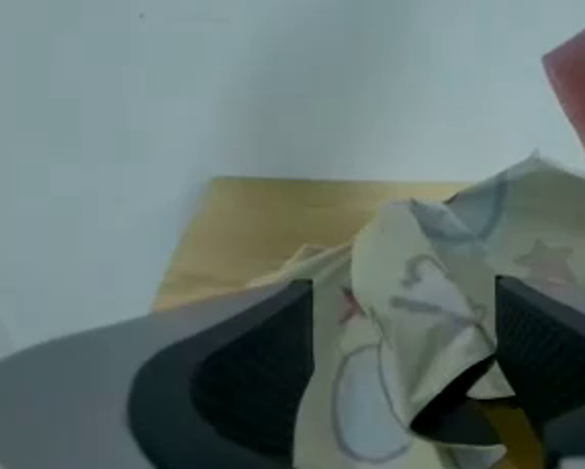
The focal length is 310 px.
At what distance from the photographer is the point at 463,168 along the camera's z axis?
1.715ft

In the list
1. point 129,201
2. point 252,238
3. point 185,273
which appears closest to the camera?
point 185,273

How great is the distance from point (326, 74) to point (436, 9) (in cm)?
21.4

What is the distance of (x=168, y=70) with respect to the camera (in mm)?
438

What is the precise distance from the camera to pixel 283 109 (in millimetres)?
469

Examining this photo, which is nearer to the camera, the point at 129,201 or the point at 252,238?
the point at 252,238

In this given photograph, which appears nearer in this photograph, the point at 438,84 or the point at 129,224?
the point at 438,84

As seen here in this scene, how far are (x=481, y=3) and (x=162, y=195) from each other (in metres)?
0.64

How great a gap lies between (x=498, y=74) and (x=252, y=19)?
43.6 cm

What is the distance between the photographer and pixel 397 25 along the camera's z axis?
381 millimetres

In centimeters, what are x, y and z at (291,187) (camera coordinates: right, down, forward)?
(-0.3, -7.4, 51.1)

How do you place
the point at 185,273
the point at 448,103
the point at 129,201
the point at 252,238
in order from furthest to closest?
the point at 129,201 → the point at 448,103 → the point at 252,238 → the point at 185,273

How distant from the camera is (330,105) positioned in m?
0.46

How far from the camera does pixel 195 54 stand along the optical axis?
424 millimetres

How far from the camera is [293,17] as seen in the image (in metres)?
0.39

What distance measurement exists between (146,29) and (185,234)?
0.973 feet

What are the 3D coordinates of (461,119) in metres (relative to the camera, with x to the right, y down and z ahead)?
(0.294, -0.195, 0.465)

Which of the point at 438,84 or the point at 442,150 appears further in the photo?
the point at 442,150

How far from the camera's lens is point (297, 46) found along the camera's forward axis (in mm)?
411

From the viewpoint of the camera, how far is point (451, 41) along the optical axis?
0.39 meters

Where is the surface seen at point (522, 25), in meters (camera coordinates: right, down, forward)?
(0.391, -0.357, 0.351)

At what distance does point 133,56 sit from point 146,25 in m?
0.05

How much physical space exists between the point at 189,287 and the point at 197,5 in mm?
370
